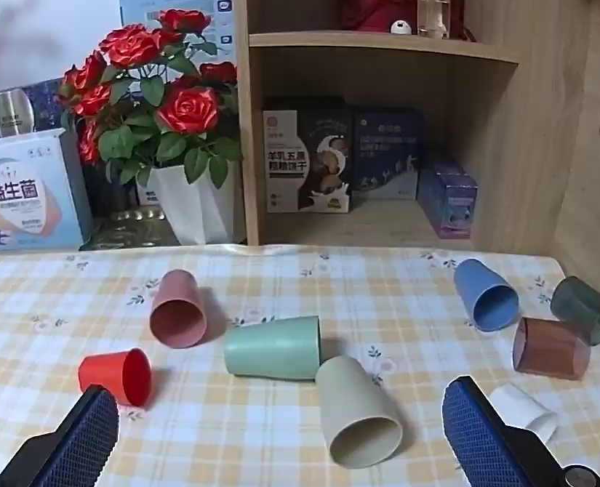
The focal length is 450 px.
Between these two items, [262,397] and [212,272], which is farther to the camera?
[212,272]

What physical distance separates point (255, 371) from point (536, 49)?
2.021ft

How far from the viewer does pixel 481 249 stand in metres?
0.795

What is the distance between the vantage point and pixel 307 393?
18.98 inches

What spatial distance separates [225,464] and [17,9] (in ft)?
3.641

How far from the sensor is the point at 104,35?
0.899 metres

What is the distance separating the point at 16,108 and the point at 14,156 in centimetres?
14.5

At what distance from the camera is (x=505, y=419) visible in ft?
1.262

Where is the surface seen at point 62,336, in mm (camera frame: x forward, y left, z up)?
(555, 330, -127)

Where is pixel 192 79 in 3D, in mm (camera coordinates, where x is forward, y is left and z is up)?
(598, 150, 235)

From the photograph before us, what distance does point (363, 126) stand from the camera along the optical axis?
3.022 ft

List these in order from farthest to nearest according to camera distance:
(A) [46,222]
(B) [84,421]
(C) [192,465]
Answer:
(A) [46,222] → (C) [192,465] → (B) [84,421]

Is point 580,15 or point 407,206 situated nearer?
point 580,15

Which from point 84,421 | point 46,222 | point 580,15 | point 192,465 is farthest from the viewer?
point 46,222

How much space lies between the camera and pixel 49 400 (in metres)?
0.451

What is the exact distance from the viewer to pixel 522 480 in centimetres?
7.0

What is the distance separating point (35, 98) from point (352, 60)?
68.1 cm

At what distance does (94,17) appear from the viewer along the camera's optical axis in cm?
87.5

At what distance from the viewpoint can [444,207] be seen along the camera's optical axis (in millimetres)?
826

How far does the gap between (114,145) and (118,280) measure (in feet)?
0.741

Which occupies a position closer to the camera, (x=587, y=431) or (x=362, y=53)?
(x=587, y=431)

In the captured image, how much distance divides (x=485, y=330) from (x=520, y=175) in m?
0.281

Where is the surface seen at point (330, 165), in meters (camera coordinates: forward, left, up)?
(0.896, -0.062, 0.157)
